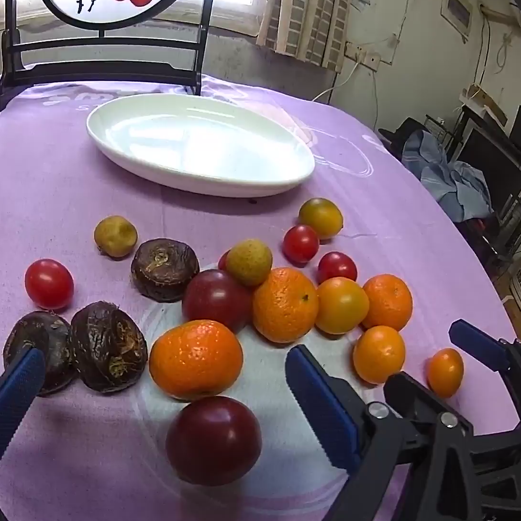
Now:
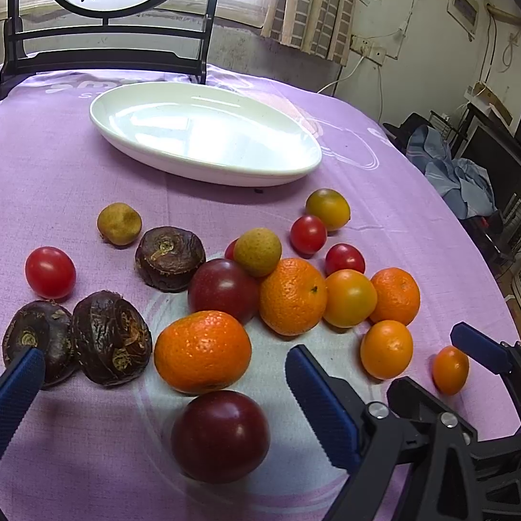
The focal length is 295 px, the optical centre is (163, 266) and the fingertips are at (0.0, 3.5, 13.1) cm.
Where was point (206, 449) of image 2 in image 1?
[200, 453]
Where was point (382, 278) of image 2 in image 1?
[374, 284]
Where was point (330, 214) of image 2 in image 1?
[323, 223]
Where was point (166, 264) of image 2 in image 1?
[161, 275]
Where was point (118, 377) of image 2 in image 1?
[115, 384]
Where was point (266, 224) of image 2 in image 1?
[259, 234]
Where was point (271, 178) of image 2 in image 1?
[266, 189]
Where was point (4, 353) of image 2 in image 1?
[5, 361]
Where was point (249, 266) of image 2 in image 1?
[240, 276]
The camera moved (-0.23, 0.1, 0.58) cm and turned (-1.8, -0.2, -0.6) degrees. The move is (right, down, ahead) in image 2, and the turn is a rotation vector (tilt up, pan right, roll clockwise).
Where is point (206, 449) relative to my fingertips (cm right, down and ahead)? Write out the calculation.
Same point in image 1: (200, 453)
Lens distortion: too large to triangulate
Estimated depth ≈ 9.1 cm
Right of the camera ≈ 1.6 cm
Down from the camera ≈ 6.6 cm
From the fingertips = (right, down, depth) - fingertips = (1.6, 6.6, 9.1) - (0.0, 3.5, 13.1) = (1.6, 3.1, -4.0) cm
Between the fingers? no
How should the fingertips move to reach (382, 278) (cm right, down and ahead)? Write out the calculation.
Same point in image 1: (374, 284)
Lens distortion: too large to triangulate
Estimated depth ≈ 16.3 cm
Right of the camera ≈ 15.1 cm
Down from the camera ≈ 0.8 cm
From the fingertips = (right, down, depth) - fingertips = (15.1, 0.8, 16.3) - (0.0, 3.5, 13.1) = (15.1, -2.7, 3.2) cm
Between the fingers? no
